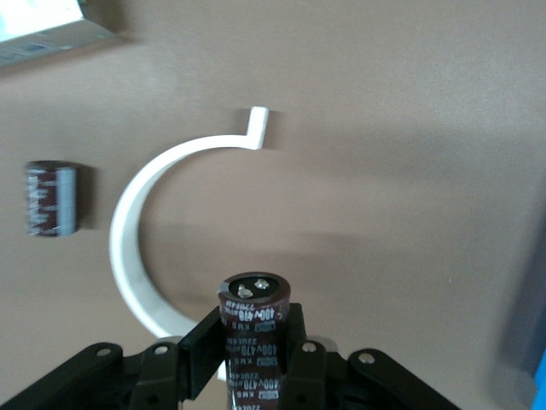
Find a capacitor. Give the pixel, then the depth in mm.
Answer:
[254,329], 125 mm

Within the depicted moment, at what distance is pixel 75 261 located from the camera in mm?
250

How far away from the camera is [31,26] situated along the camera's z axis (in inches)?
6.69

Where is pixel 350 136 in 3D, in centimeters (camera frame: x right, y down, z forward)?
(5.0, -4.8, 22.1)

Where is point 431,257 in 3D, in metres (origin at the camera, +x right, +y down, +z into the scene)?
(0.115, 0.036, 0.244)

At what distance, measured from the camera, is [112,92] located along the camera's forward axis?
8.49 inches

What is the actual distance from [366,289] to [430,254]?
0.053 m

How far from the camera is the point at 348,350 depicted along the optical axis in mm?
268

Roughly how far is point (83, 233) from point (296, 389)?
0.711 feet

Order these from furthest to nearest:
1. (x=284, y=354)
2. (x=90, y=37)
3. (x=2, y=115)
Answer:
(x=2, y=115), (x=90, y=37), (x=284, y=354)

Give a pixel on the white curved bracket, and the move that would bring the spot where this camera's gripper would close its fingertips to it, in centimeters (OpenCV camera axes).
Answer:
(125,232), offset (-9.2, -4.6, 6.0)

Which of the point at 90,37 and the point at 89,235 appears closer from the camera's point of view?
the point at 90,37

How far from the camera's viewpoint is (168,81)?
0.699 feet

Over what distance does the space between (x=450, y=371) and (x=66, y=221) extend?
316mm

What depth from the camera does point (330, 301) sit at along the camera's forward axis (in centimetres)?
25.5

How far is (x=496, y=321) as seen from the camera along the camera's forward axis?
258 mm

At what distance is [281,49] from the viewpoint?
0.207 m

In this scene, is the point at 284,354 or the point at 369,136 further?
the point at 369,136

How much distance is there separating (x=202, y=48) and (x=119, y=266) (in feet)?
0.508
